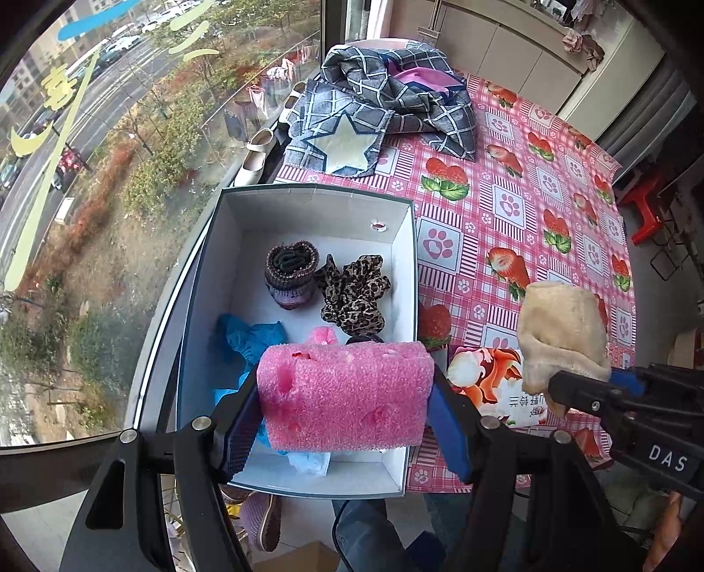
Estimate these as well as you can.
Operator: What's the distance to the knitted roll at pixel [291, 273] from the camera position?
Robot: Around 26.1 centimetres
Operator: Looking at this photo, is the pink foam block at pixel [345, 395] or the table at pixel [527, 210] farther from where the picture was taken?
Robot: The table
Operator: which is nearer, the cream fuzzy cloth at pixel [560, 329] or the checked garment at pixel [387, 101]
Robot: The cream fuzzy cloth
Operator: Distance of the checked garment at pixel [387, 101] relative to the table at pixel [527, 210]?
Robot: Around 30.6 centimetres
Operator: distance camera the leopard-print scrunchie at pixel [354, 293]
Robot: Around 30.4 centimetres
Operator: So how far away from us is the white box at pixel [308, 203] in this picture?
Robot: Around 28.0 centimetres
